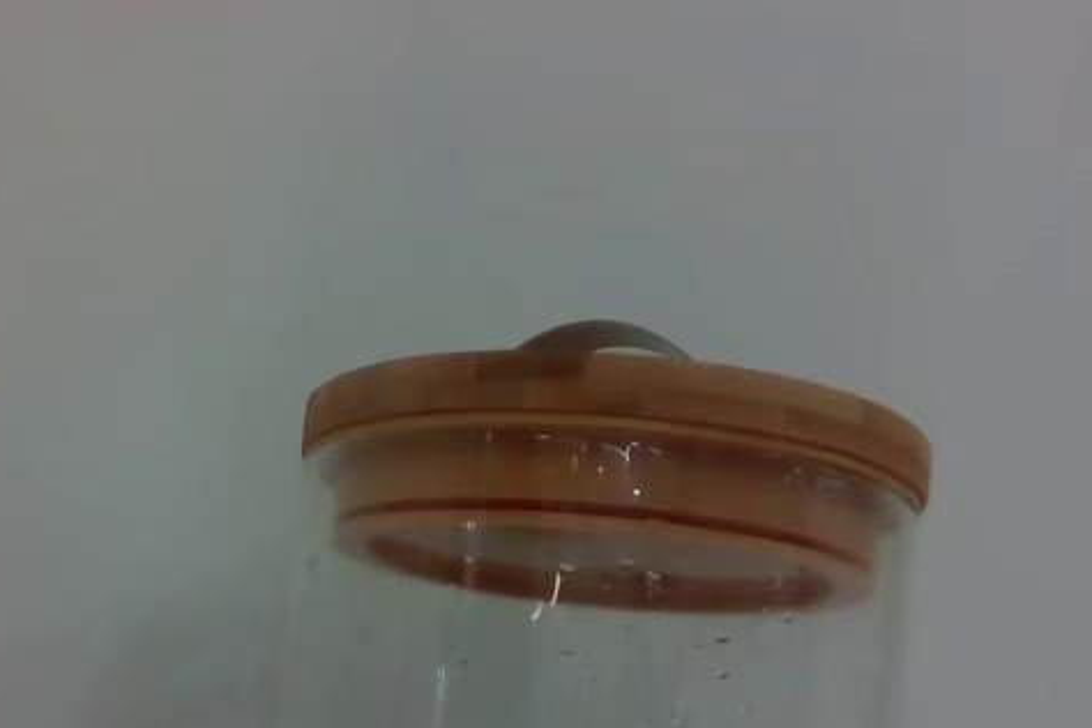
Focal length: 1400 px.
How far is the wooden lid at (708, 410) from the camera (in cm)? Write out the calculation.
Real size ≈ 12.4 cm
Opposite edges: (339, 377), (917, 430)
Size in pixels = √((917 - 339)² + (430 - 377)²) = 580 px
Distance from the camera = focal length · real size / size in pixels = 1400 · 12.4 / 580 = 29.9 cm
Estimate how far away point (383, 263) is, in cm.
45.0
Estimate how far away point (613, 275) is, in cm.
47.2
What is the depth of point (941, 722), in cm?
52.4
